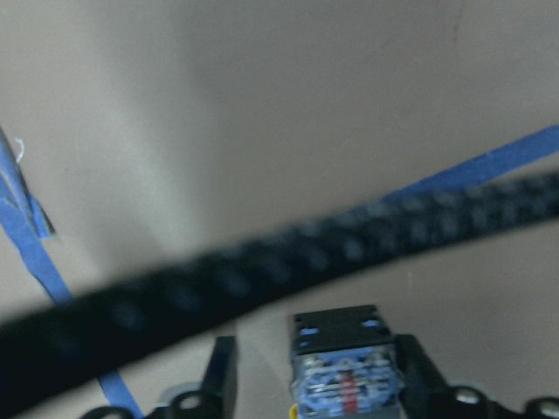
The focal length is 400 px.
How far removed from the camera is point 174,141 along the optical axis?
0.146 metres

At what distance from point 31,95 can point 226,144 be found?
0.070 meters

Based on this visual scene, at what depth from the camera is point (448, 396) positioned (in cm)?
11.2

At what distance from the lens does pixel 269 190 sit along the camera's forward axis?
0.492 feet

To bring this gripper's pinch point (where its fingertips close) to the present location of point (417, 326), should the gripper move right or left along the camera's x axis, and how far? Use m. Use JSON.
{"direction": "right", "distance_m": 0.042}

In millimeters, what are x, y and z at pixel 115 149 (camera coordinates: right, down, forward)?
(-60, -22, 146)

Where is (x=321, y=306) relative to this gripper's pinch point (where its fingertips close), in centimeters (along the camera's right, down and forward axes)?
(0.3, -2.0, 0.0)

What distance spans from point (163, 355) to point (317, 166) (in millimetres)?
98

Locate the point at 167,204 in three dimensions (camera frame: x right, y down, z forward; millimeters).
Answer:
(-43, -2, 151)

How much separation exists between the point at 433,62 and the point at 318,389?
0.390 ft

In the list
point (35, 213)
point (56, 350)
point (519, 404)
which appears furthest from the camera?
point (519, 404)

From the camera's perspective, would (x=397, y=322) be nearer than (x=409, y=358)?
No

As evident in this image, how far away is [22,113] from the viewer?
5.64 inches

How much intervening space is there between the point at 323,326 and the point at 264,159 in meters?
0.065

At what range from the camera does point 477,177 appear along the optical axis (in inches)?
5.91

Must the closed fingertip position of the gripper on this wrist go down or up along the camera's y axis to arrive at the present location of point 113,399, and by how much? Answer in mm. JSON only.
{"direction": "down", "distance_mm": 21}

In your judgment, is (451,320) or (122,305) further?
(451,320)

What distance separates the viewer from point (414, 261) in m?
0.157

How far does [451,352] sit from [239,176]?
0.111 meters

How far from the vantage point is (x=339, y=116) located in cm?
14.5

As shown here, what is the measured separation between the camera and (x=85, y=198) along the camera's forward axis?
150 mm

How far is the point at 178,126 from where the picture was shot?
145mm

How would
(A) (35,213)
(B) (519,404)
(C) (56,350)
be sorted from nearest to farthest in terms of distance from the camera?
1. (C) (56,350)
2. (A) (35,213)
3. (B) (519,404)

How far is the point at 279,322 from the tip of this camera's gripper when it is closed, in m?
0.019

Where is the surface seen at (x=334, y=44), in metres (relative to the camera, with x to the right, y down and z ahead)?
(0.018, -0.057, 0.139)

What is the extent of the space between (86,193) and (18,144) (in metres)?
0.029

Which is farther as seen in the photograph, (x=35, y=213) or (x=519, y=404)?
(x=519, y=404)
